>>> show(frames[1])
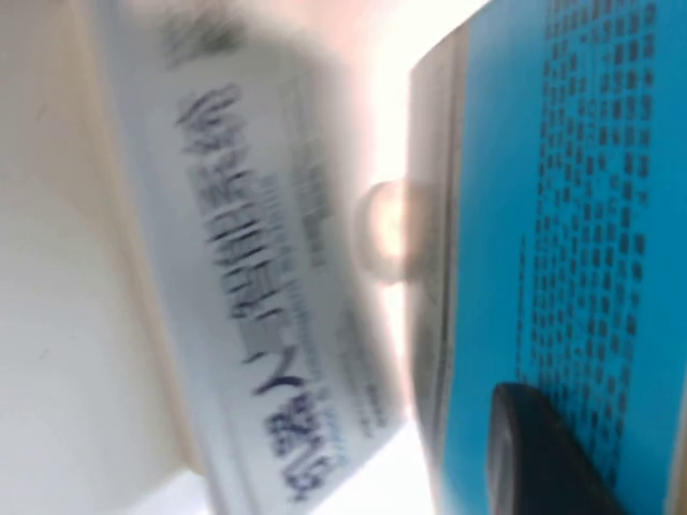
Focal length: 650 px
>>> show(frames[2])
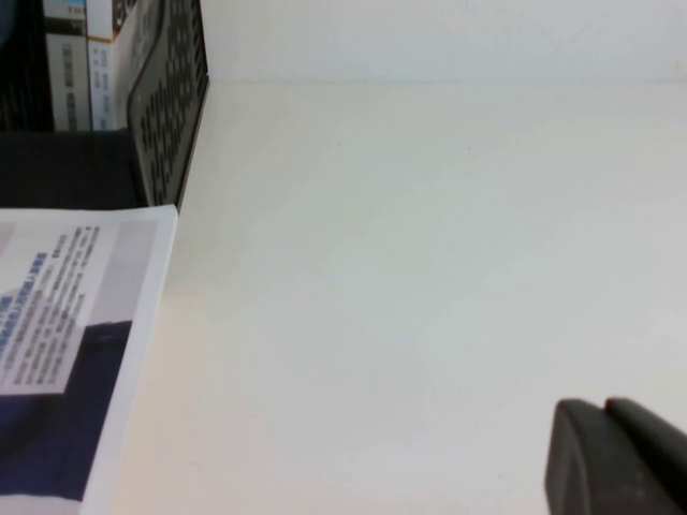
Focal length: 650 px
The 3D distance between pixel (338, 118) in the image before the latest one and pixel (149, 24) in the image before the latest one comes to 11.2 cm.
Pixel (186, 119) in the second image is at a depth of 47.5 cm.
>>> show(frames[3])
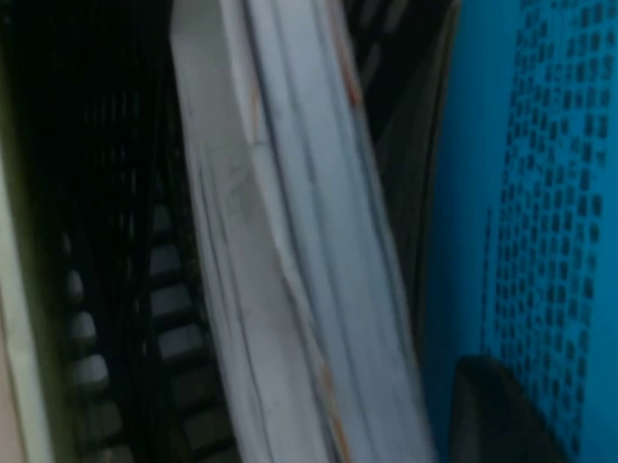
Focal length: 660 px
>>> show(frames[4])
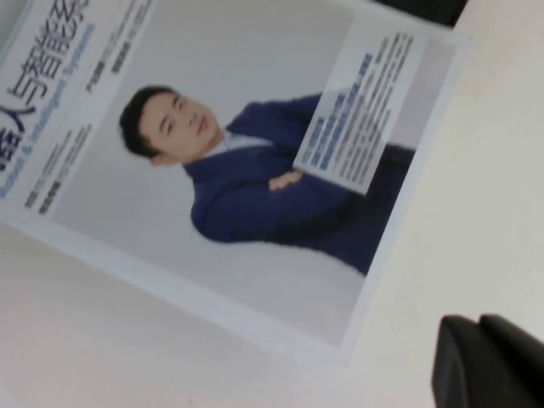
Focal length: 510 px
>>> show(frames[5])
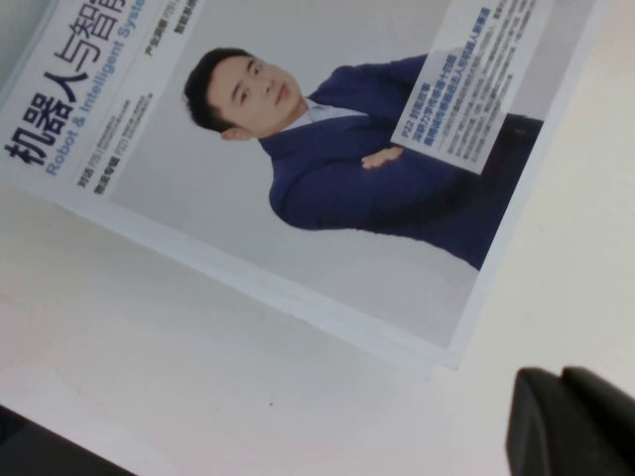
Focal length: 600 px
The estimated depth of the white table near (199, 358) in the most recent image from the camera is 35.4 cm.
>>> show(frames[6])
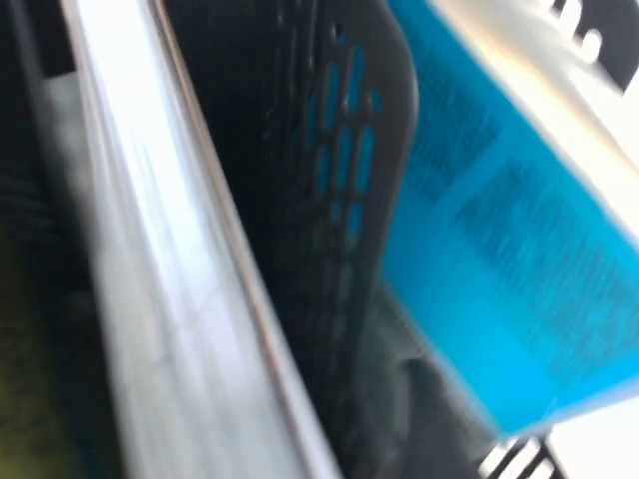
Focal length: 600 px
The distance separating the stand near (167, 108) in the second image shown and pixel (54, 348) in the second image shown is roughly 18.6 cm.
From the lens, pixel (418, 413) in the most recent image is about 8.7 cm away.
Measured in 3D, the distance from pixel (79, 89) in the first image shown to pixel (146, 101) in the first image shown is 2.6 cm.
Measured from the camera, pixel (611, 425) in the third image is 7.8 cm away.
